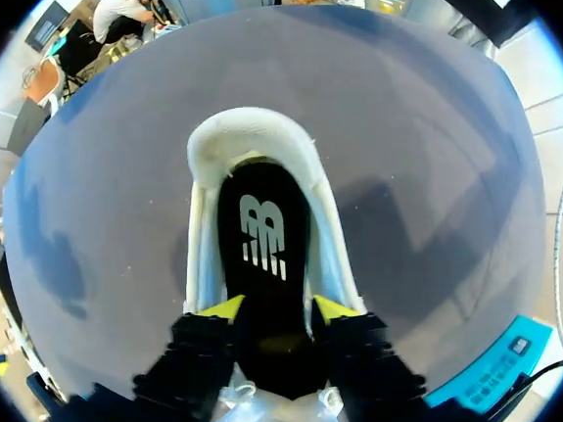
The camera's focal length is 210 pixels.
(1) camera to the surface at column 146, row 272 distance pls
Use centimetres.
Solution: 17.3
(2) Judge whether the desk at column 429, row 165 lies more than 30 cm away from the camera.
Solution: no
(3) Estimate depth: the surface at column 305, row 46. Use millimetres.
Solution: 182
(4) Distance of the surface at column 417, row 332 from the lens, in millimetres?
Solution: 175
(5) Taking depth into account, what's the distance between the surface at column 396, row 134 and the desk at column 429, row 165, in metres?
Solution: 0.052
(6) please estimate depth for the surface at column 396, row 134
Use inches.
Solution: 7.1
